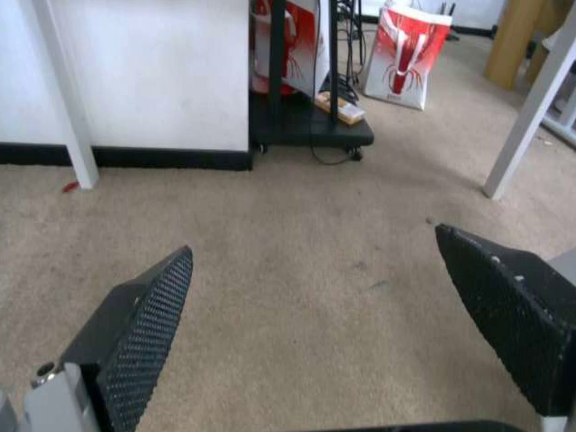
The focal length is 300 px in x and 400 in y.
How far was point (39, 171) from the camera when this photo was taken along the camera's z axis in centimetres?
79.5

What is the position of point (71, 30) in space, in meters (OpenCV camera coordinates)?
(-0.504, -0.324, 0.676)

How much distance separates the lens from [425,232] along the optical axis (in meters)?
0.802

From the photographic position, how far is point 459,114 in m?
1.422

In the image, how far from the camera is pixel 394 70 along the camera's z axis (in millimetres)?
1323

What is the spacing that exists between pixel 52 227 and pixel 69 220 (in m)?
0.035

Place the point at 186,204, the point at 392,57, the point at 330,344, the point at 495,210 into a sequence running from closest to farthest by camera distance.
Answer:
the point at 330,344, the point at 186,204, the point at 495,210, the point at 392,57

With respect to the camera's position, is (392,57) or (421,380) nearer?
(421,380)

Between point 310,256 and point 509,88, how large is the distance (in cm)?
181.4

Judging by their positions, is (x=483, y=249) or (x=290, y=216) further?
(x=290, y=216)

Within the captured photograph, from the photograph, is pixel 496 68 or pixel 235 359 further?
pixel 496 68

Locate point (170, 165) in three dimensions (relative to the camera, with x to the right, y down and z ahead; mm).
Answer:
(-345, -111, 861)

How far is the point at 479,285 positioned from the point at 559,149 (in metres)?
1.645

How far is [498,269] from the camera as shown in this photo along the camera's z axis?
0.086 meters

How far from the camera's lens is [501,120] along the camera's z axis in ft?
4.712

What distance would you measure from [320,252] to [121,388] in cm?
64.7

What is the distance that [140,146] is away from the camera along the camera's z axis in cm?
82.9

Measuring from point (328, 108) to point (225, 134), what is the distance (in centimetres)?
40.5

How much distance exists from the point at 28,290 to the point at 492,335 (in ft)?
2.425

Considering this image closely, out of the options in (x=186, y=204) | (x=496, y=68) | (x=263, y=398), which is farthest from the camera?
(x=496, y=68)

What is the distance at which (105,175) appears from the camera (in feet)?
2.674

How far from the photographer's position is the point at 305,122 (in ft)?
3.244

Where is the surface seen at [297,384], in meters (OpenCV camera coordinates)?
(0.016, 0.216, 0.497)
